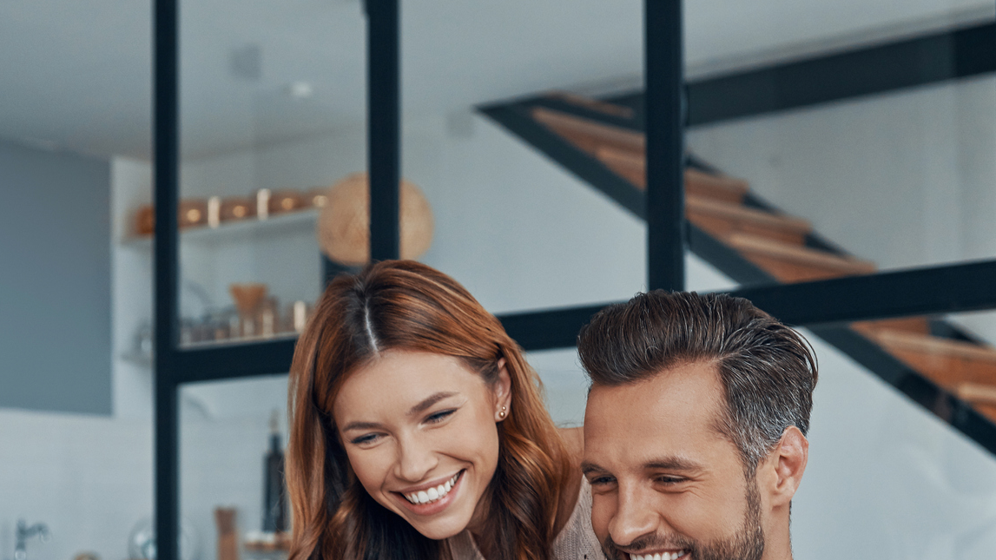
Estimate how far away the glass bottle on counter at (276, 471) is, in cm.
397.9
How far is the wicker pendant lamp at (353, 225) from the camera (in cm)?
366.0
